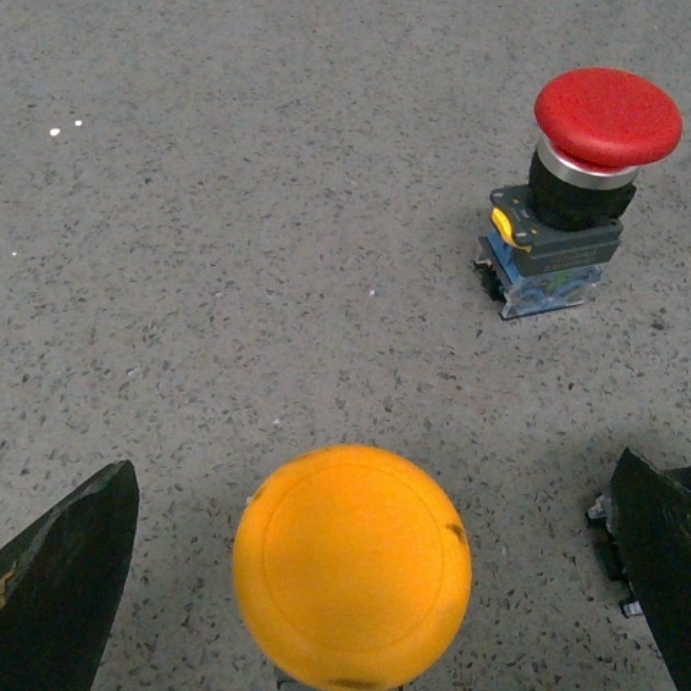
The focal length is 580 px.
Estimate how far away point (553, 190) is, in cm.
16.5
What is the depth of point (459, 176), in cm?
24.7
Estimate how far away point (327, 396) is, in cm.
18.7
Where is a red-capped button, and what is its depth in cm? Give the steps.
Pixel: (605, 115)
Endpoints: (537, 118), (681, 118)
Apparent span = 681 − 537 = 144 px
Physical span ≈ 3.7 cm
Depth = focal length × physical span / apparent span = 580 × 3.7 / 144 = 14.9 cm
